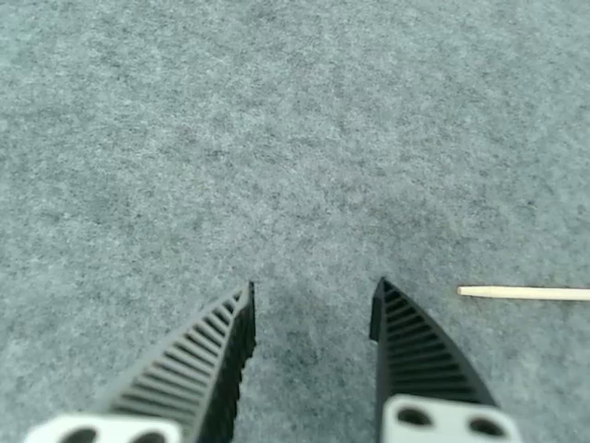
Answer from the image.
In terms of distance to the camera, between point (392, 366) and point (330, 104) the larger belongs to point (330, 104).
For point (128, 403) versus point (312, 161), the deeper object is point (312, 161).
The camera is separated from point (495, 290) by 0.177m.
Between point (128, 403) and point (495, 290), the distance is 0.153m.
In this image, the depth of point (578, 255) is roughly 0.189m.
